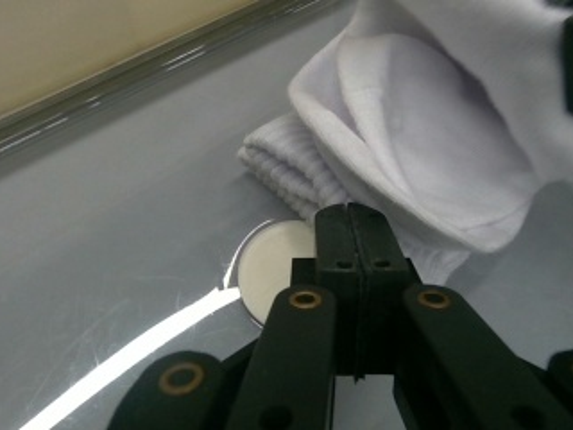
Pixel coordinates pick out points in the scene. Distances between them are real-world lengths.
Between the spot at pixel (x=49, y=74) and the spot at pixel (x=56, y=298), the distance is three inches.
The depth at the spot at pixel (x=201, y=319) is five inches.
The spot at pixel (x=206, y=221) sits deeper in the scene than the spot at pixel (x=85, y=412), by one inch.
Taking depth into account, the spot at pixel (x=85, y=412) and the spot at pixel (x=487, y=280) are five inches apart.
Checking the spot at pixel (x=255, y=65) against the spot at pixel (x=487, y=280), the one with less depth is the spot at pixel (x=487, y=280).
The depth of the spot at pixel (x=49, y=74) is five inches.
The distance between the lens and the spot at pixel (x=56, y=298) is five inches.
